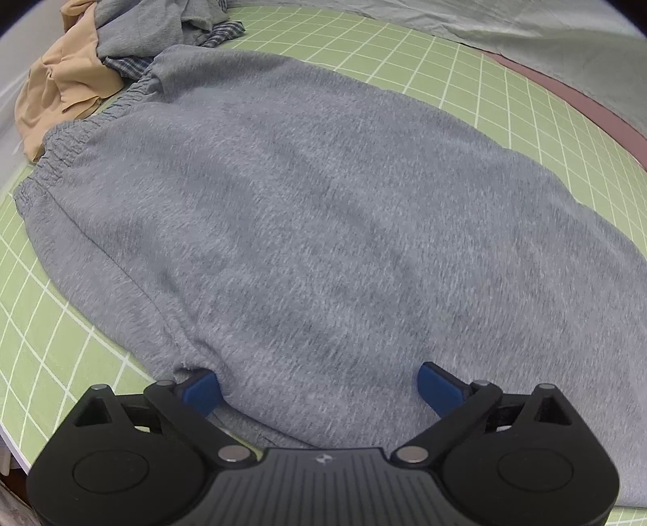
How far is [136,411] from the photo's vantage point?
7.4cm

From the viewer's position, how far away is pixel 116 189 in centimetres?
17.2

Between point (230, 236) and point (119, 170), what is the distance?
12.5 centimetres

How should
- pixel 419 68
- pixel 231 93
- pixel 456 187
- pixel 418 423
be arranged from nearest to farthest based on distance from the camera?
1. pixel 418 423
2. pixel 456 187
3. pixel 231 93
4. pixel 419 68

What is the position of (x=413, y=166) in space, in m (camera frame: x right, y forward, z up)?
(0.059, 0.184, 0.081)

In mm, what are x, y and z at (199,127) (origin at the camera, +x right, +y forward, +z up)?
(-88, 175, 111)

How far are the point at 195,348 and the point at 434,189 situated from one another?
0.553 ft

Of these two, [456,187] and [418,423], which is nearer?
[418,423]

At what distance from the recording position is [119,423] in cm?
6.0

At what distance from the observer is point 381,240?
0.530ft

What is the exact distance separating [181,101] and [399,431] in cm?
31.4

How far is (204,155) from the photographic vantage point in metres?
0.17

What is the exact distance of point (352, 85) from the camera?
8.68 inches

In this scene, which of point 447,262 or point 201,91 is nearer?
point 447,262

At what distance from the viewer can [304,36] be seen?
29.3 cm

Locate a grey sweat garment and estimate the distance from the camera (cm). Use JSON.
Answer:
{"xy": [324, 227], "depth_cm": 16.5}

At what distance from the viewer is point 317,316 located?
142 mm

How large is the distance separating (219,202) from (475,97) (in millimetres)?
290

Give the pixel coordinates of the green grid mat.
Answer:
(49, 332)
